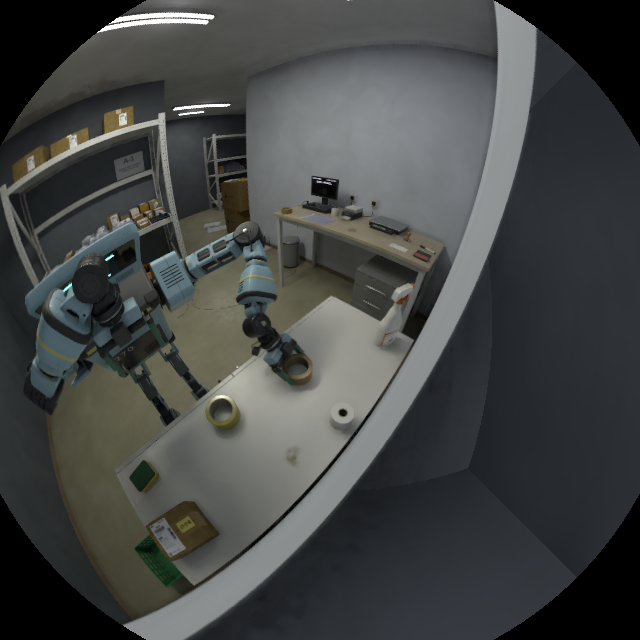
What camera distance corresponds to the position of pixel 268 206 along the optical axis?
274.2 cm

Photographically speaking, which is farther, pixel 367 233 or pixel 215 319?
pixel 215 319

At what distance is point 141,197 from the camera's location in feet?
5.57

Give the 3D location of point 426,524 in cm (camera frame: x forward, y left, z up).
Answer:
(10.9, -8.8, -17.0)

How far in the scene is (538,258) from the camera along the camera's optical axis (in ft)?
0.53

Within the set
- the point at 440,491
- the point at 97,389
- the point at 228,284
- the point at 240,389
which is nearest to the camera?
the point at 440,491

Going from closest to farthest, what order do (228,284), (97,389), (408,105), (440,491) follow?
(440,491)
(408,105)
(97,389)
(228,284)

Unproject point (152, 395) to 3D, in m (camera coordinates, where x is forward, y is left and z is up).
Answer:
(0.826, 0.835, -0.377)

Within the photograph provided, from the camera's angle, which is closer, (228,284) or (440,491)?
(440,491)

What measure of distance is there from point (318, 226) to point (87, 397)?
8.906 ft

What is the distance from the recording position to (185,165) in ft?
12.22

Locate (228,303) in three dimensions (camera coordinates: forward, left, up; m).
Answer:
(2.196, 0.975, 0.176)

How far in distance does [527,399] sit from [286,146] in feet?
9.45

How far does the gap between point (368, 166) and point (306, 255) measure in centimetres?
144.2

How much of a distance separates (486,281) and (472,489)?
51.3 centimetres

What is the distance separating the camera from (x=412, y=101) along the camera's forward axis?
1.02 meters

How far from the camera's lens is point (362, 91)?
1.17 metres

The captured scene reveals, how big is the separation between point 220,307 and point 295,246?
114.4cm

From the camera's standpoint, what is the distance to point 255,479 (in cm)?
47.7

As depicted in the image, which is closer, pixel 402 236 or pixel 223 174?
pixel 402 236

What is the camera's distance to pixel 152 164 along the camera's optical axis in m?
1.55

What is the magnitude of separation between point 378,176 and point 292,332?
1697 millimetres

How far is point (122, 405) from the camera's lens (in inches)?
47.85
